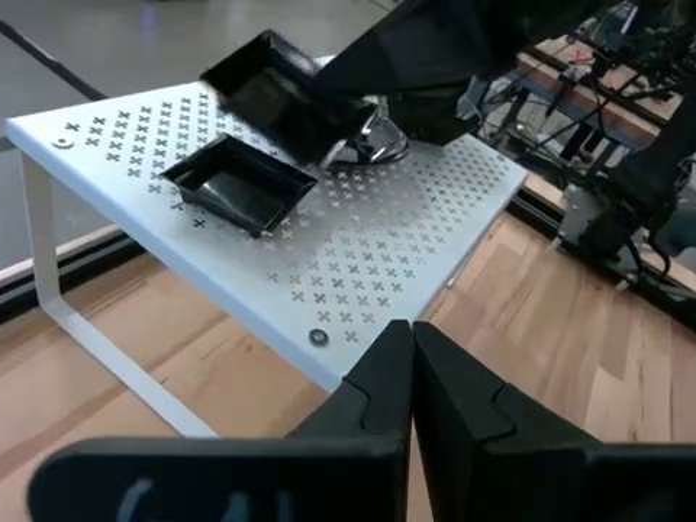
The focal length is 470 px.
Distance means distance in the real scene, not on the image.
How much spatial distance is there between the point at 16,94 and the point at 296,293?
2223 mm

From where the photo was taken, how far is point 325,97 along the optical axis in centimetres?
24.6

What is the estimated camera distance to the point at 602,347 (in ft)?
1.729

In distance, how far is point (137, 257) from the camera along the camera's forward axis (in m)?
0.408

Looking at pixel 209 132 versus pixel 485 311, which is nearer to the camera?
pixel 209 132

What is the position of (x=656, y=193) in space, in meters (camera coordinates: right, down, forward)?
(0.386, -0.084, 0.563)

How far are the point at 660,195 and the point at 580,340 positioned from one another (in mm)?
216

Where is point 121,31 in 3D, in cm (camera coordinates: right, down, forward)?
(-121.2, -123.1, 257.8)

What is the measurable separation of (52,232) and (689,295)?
0.732 m

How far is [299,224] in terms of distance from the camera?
263mm

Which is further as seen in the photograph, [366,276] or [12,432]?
[12,432]

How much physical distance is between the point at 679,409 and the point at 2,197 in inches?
71.32

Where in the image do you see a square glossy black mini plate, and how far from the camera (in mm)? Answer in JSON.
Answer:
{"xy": [267, 76], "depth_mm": 241}

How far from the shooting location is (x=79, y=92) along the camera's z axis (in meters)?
2.061

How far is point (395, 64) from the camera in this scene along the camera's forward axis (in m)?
0.218

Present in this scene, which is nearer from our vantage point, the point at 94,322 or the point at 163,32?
the point at 94,322

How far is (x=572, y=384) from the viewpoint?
0.464 m

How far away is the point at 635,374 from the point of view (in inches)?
20.06
